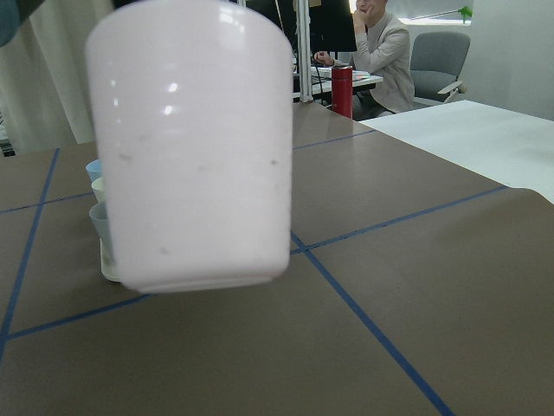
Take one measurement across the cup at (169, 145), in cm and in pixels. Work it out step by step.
Physical size ~ 7.5 cm
Endpoints: (97, 147), (291, 142)
Size in pixels = sqrt((291 - 97)**2 + (147 - 142)**2) = 194 px
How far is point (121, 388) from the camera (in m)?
0.399
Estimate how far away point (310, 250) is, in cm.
58.5
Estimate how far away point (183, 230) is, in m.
0.138
